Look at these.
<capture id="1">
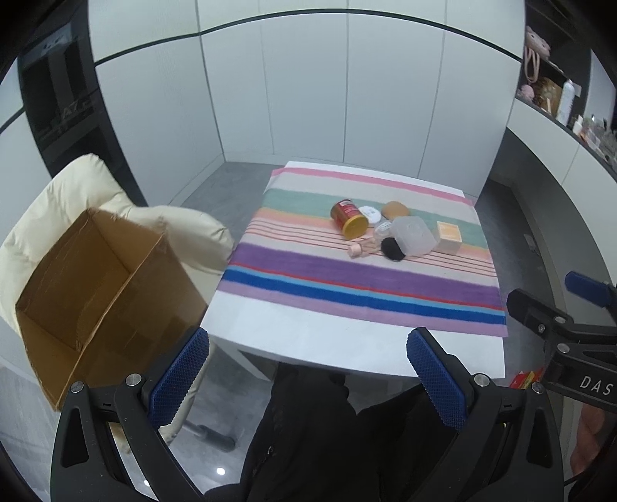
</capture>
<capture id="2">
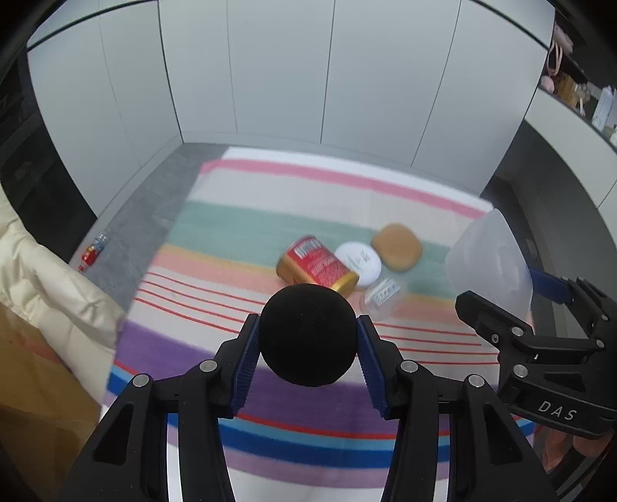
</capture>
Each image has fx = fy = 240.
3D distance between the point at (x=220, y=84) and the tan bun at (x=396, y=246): 120.4 cm
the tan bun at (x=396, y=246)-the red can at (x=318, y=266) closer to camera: the red can
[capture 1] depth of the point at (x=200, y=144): 132.0 cm
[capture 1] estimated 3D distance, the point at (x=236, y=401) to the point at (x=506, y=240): 164.7 cm
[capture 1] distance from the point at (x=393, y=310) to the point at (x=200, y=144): 153.2 cm
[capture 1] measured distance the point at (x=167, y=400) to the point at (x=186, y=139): 153.9 cm
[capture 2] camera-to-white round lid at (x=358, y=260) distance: 26.0 cm
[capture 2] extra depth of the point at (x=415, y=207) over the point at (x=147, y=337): 13.1 cm
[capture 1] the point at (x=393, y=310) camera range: 37.2 cm
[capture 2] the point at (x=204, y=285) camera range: 24.9 cm
